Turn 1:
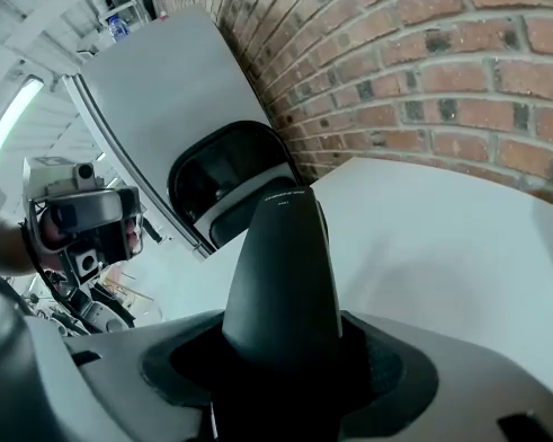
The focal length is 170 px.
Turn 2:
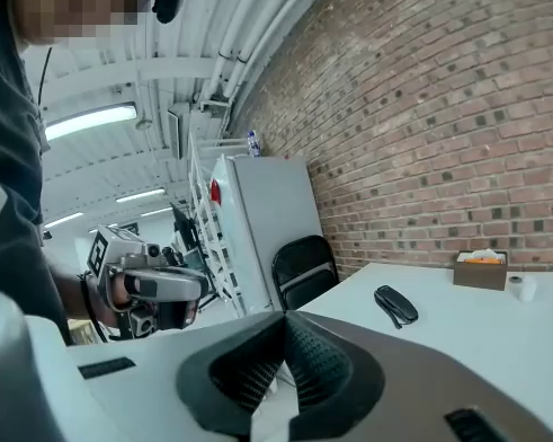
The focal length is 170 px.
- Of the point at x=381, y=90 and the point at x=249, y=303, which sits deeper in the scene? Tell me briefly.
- I think the point at x=249, y=303.
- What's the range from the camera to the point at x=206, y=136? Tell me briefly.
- Looks like 95.5 inches.
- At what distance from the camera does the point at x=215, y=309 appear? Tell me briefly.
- Around 104.2 inches.
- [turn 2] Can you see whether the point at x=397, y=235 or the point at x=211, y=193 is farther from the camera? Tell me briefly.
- The point at x=211, y=193, by depth.
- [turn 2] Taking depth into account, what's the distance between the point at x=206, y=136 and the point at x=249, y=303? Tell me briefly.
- That's roughly 96.5 inches.
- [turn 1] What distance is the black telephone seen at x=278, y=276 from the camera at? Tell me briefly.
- Looks like 3.7 inches.
